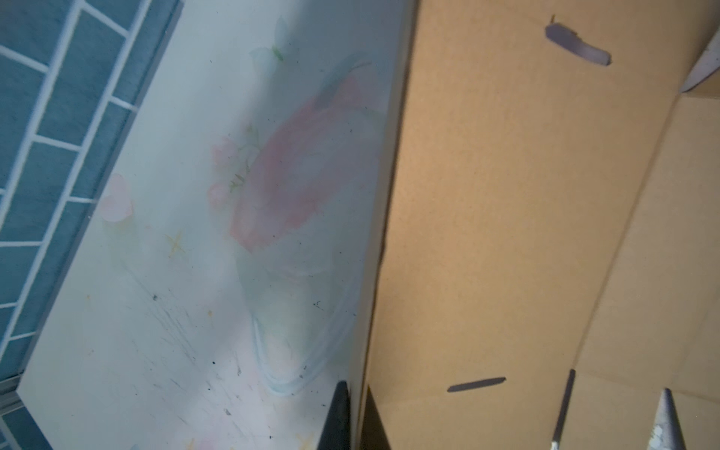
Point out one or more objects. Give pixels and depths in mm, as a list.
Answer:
- paper box [506,214]: 128 mm

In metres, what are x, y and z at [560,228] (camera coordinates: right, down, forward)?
(0.116, -0.006, 0.140)

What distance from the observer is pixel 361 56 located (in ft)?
0.642

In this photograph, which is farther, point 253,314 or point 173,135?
point 173,135

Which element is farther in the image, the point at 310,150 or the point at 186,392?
the point at 186,392

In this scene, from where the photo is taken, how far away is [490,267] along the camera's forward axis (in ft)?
0.447

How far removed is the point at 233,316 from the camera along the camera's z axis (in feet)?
0.770

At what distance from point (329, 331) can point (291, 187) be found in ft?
0.384

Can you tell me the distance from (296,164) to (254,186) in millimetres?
45

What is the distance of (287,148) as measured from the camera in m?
0.215

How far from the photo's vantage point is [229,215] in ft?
0.766

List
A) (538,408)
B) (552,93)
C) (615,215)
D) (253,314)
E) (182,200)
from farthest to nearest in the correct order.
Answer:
(182,200)
(253,314)
(538,408)
(615,215)
(552,93)

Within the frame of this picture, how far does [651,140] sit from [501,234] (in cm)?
9.1

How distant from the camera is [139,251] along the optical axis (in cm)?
26.7

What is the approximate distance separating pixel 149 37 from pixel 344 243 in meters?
0.280

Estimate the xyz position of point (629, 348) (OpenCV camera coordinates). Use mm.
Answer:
(178, 64, 161)

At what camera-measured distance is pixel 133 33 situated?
0.795 ft

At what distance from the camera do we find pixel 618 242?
5.88 inches
